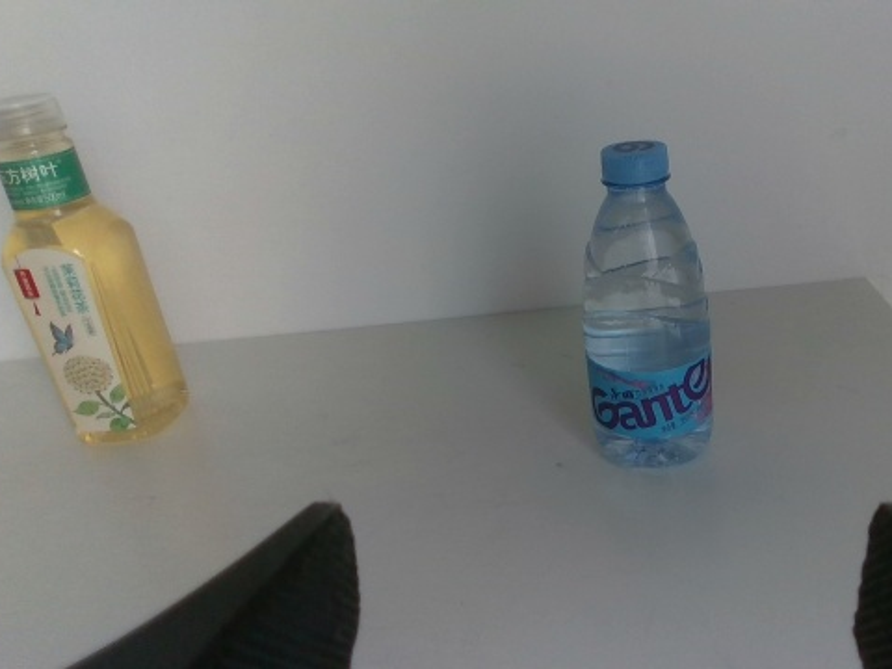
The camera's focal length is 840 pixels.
The longest measurement of the tea bottle is around 8 in.
